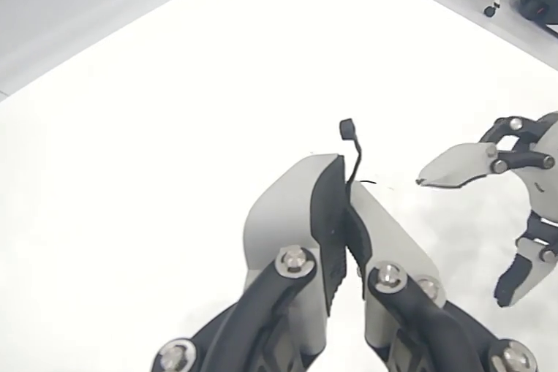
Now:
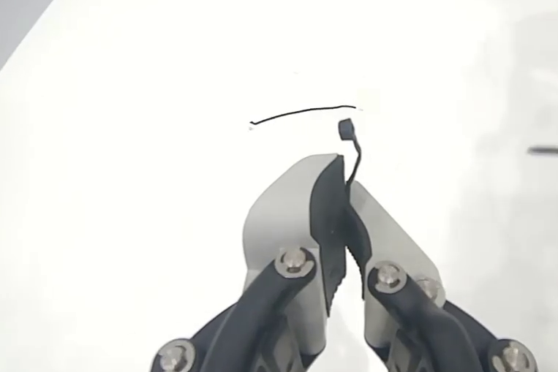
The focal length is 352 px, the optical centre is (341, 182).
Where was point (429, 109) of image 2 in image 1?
[454, 216]
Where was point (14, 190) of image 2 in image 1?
[78, 157]
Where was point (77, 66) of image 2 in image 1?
[169, 71]
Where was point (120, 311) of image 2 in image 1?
[159, 308]
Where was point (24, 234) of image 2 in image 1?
[77, 202]
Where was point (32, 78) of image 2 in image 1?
[123, 63]
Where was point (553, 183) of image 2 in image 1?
[535, 304]
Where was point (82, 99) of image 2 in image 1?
[167, 101]
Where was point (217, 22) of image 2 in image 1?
[300, 84]
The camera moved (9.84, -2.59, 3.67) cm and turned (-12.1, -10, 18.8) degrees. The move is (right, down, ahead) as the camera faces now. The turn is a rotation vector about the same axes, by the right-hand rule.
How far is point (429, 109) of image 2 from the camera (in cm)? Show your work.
In image 1: (454, 216)
Lens distortion: small
With the camera's turn undone = (454, 216) rotated by (12.1, 10, -18.8) degrees = (521, 90)
Disparity in x = 521 - 429 = 92 px
Pixels from centre = 521 - 341 = 180 px
Depth = (focal length * move right - pixels from centre * move ahead) / disparity = (352 * 9.84 - 180 * 3.67) / 92 = (3463.68 - 660.6) / 92 = 2803.08 / 92 = 30.5 cm
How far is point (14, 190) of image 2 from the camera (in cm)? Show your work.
In image 1: (78, 157)
Lens distortion: too large to triangulate
Depth: about 27.6 cm
